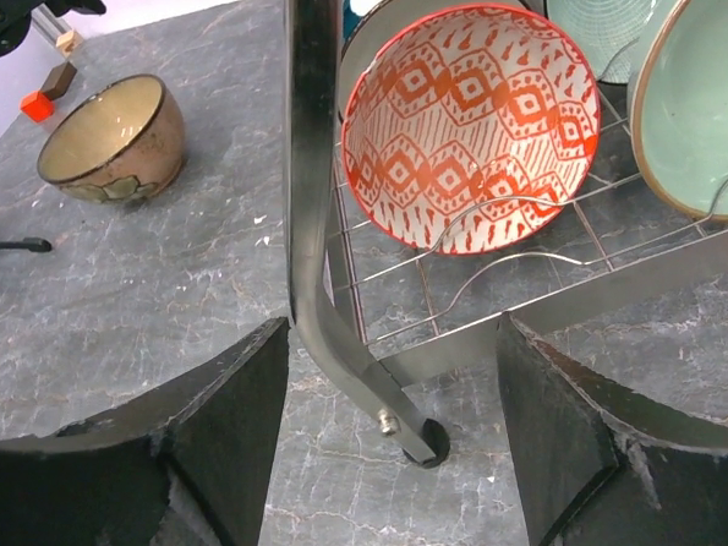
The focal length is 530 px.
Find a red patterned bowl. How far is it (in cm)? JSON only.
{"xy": [474, 110], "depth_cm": 27.5}
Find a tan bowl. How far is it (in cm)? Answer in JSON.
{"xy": [99, 143], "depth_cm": 49.4}
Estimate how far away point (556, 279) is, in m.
0.290
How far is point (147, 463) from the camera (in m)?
0.064
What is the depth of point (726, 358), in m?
0.238
